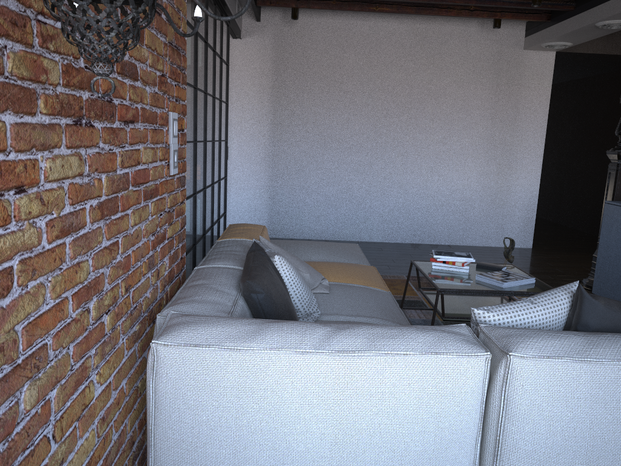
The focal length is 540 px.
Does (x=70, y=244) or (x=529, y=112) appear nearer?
(x=70, y=244)

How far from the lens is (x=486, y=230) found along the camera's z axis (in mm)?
6845

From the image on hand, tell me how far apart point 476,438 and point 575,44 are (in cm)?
568

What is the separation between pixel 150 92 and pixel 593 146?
8.12 metres

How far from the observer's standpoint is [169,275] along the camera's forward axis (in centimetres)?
231

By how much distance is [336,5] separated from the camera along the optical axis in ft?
18.7

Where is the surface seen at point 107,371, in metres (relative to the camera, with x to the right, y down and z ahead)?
(-0.59, 0.39, 1.56)

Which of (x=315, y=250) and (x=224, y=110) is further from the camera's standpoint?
(x=224, y=110)

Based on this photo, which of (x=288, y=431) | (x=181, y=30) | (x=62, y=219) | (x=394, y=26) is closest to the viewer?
(x=62, y=219)

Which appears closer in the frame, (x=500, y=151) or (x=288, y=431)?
(x=288, y=431)

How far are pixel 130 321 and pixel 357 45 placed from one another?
213 inches

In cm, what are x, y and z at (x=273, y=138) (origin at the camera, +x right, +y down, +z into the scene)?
(-46, -119, 657)

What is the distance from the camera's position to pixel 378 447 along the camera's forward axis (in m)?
1.59

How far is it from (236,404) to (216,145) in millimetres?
3620

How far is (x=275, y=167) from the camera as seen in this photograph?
21.8 ft

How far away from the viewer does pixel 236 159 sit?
260 inches

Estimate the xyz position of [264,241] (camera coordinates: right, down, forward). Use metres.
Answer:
(-0.26, 0.03, 3.09)

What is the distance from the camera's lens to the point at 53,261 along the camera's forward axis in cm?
118

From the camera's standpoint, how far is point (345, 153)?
662 cm

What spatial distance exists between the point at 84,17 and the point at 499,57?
6637 mm

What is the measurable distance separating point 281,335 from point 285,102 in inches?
206

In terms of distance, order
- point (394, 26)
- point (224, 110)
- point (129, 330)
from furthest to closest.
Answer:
point (394, 26) → point (224, 110) → point (129, 330)

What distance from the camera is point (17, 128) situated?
100 centimetres
